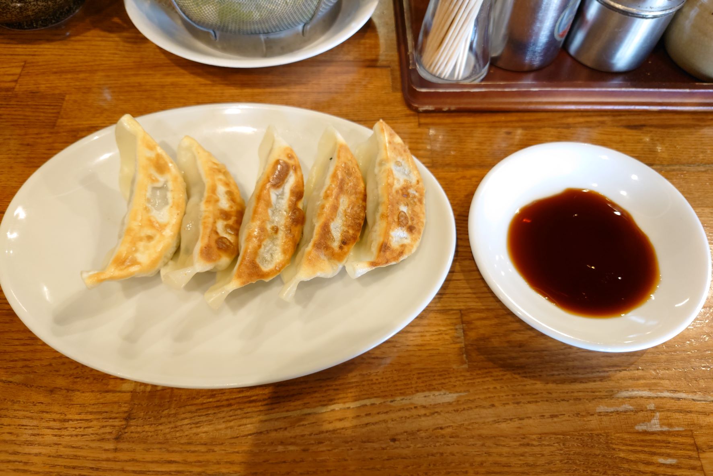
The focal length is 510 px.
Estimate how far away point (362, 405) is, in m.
0.208
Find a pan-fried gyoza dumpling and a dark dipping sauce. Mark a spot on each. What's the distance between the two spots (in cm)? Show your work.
Pan-fried gyoza dumpling: pixel (266, 220), depth ≈ 22.1 cm
Dark dipping sauce: pixel (583, 254), depth ≈ 23.9 cm
Difference in the image plane ≈ 14.5 cm
Depth difference = 23.9 - 22.1 = 1.8 cm
Total distance = sqrt(difference in the image plane^2 + depth difference^2) = sqrt(14.5^2 + 1.8^2) = 14.6 cm
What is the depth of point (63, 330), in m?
0.205
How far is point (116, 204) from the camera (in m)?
0.244
